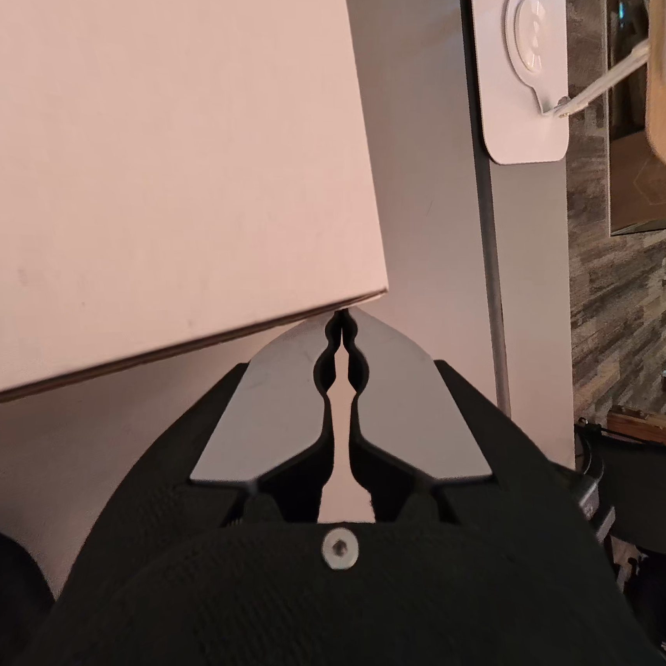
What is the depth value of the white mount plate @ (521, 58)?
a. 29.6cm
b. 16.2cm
a.

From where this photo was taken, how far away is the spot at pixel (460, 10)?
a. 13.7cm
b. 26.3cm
b.

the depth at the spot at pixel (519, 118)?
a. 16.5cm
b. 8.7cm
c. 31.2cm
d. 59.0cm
c.

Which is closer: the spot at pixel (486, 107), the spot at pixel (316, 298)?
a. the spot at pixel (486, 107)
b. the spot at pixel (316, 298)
b.

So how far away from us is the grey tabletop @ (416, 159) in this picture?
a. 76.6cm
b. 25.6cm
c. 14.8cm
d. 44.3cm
b.

